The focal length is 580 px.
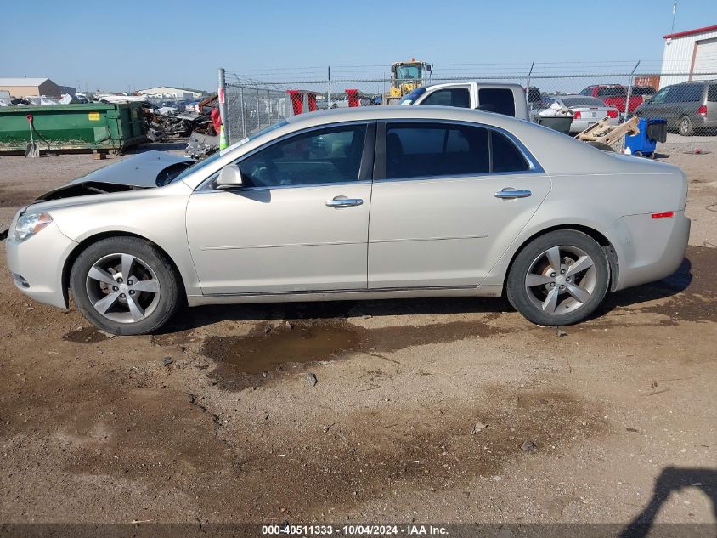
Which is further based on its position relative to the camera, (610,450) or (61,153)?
(61,153)

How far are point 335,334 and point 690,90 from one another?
1879cm

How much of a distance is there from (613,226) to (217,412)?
309 cm

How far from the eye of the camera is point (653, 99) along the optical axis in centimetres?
1907

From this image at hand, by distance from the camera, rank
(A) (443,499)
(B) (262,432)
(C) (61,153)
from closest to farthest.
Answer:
(A) (443,499) → (B) (262,432) → (C) (61,153)

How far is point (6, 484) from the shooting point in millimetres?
2800

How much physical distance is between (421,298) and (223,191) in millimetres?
1888

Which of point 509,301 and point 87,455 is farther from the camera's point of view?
point 509,301

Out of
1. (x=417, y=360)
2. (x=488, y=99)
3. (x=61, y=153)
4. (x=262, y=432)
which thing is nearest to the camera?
(x=262, y=432)

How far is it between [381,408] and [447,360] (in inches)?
30.6

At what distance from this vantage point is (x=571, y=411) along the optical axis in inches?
131

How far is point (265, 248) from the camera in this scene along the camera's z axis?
4137 mm

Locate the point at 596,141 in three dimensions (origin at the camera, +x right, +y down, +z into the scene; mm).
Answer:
(5394, -2885, 13035)

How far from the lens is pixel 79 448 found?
308cm

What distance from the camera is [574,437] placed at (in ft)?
10.1

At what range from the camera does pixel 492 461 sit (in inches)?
114

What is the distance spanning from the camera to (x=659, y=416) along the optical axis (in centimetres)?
325

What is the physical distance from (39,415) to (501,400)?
2.75 meters

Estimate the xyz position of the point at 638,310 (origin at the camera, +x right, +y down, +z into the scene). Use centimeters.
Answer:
(235, 35, 483)

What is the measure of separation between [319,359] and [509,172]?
6.34 ft

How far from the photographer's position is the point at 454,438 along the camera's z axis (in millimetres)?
3084

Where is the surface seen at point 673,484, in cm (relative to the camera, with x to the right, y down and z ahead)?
(147, 101, 270)
